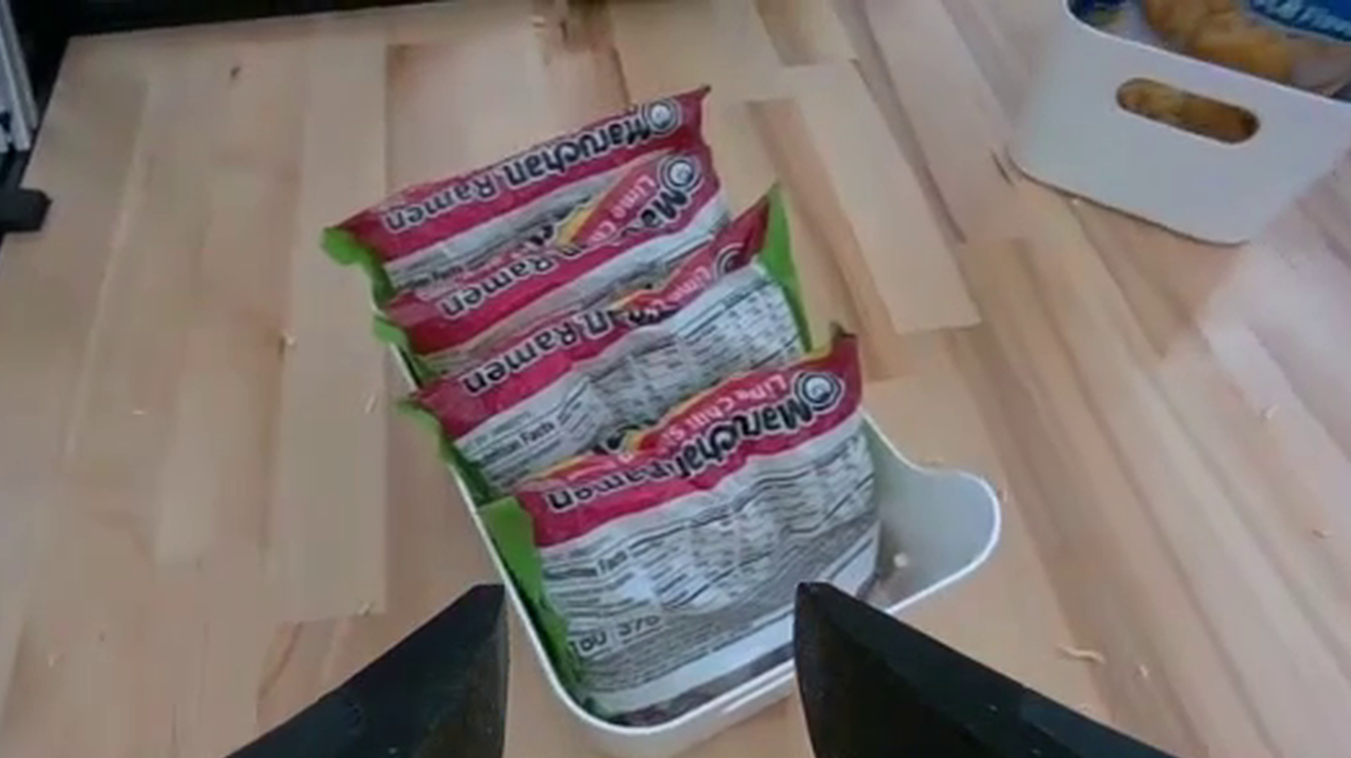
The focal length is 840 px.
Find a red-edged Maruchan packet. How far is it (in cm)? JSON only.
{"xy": [446, 223], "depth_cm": 26.9}
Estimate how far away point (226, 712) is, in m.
0.293
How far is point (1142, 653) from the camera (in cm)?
29.9
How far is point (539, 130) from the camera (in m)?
0.458
